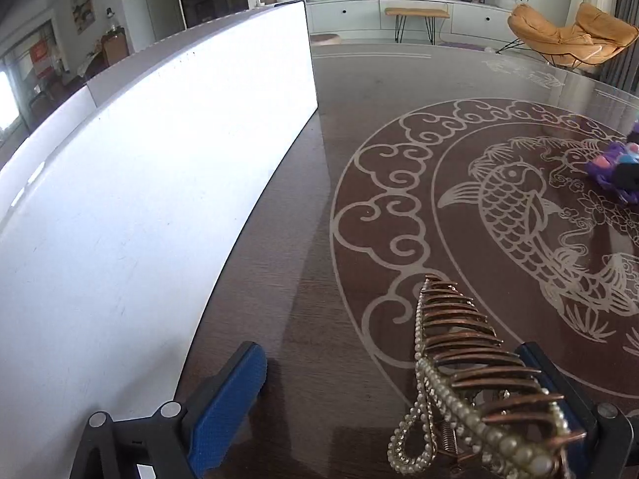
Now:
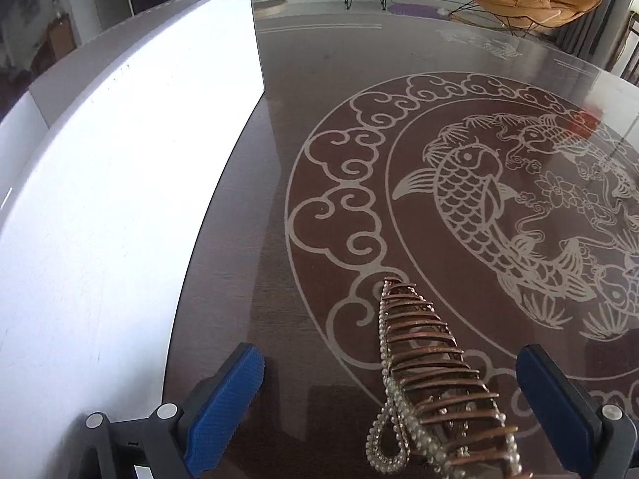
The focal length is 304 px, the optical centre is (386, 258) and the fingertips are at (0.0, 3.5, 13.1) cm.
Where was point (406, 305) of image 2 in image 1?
[445, 298]
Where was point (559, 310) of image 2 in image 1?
[602, 323]
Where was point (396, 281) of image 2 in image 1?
[436, 280]
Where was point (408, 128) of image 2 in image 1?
[455, 146]
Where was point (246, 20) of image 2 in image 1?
[301, 37]
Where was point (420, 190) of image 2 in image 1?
[465, 201]
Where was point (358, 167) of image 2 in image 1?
[405, 177]
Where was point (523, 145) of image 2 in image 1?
[566, 166]
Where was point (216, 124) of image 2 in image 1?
[270, 129]
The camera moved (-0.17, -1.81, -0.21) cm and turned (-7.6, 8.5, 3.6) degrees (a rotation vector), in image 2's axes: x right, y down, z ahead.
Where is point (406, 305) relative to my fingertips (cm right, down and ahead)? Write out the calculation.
Same point in image 1: (445, 298)
Lens distortion: small
Without the rotation = (445, 298) rotated by (7.6, -8.5, -3.6) degrees = (400, 255)
Parallax in y = 255 - 305 = -50 px
Pixels from centre = 255 - 258 = -3 px
Depth = (focal length × move down - pixels from centre × move ahead) / parallax = (304 × (-1.81) - (-3) × (-0.21)) / (-50) = (-550.24 - 0.63) / (-50) = -550.87 / (-50) = 11.0 cm
Right of the camera = (x - centre x) × depth / focal length = (406 - 386) × 11.0 / 304 = 0.7 cm
Down from the camera = (y - centre y) × depth / focal length = (305 - 258) × 11.0 / 304 = 1.7 cm
Offset = (right, down, depth) - fingertips = (0.7, 1.7, 11.0) - (0.0, 3.5, 13.1) = (0.7, -1.8, -2.1) cm
Would the fingertips close on that exact spot? no
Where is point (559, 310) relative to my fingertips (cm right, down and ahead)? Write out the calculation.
Same point in image 1: (602, 323)
Lens distortion: large, but it has little effect on this depth
Without the rotation = (602, 323) rotated by (7.6, -8.5, -3.6) degrees = (540, 267)
Parallax in y = 267 - 310 = -43 px
Pixels from centre = 267 - 258 = 9 px
Depth = (focal length × move down - pixels from centre × move ahead) / parallax = (304 × (-1.81) - 9 × (-0.21)) / (-43) = (-550.24 - (-1.89)) / (-43) = -548.35 / (-43) = 12.8 cm
Right of the camera ≈ 8.3 cm
Down from the camera ≈ 2.5 cm
Offset = (right, down, depth) - fingertips = (8.3, 2.5, 12.8) - (0.0, 3.5, 13.1) = (8.3, -1.0, -0.3) cm
Would the fingertips close on that exact spot? no
